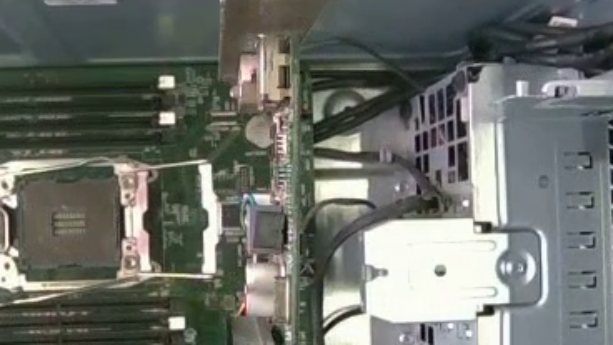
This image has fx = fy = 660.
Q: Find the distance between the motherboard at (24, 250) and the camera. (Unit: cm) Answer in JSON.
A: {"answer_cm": 37.8}
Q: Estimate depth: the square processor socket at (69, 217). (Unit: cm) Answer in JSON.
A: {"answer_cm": 37.9}
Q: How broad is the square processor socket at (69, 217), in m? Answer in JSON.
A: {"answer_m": 0.060}
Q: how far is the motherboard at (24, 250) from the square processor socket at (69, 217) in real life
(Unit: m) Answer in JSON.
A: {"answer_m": 0.032}
